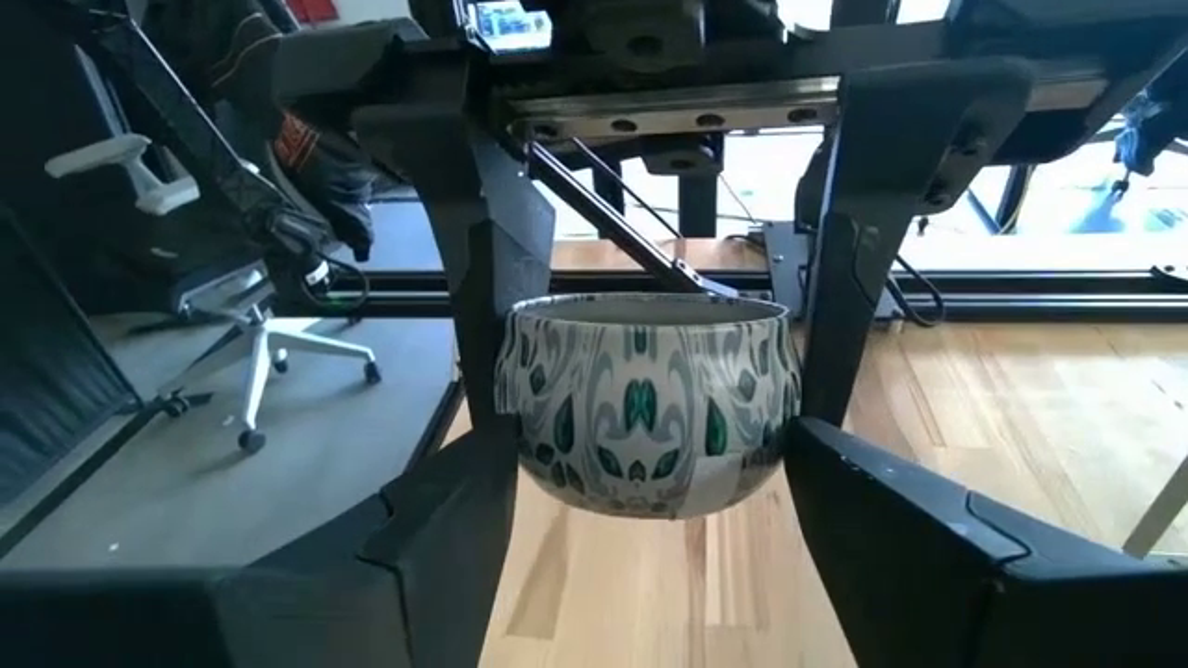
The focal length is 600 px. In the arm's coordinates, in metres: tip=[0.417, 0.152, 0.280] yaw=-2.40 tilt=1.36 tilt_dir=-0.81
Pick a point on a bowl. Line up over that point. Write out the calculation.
Bowl: at (648, 409)
Spot straight below the gripper: (664, 436)
Error right in the image: about -0.002 m
Error up in the image: about -0.009 m (as if seen from straight overhead; perspective puts the point's pixel above the landing spot)
Image right, in the arm's axes = (cos(yaw), sin(yaw)) = (cos(-2.40), sin(-2.40)) = (-0.737, -0.675)
Image up, in the arm's axes = (-sin(yaw), cos(yaw)) = (0.675, -0.737)
Move = error right * image right + error up * image up = -0.002 * (-0.737, -0.675) + (-0.009) * (0.675, -0.737) = (-0.005, 0.008) m
New position = tip + move = (0.417, 0.152) + (-0.005, 0.008) = (0.412, 0.160) m
Distance to move = sqrt((-0.005)^2 + 0.008^2) = 0.009 m
Lined up to begin with (within 0.02 m)? 0.009 < 0.02, so yes
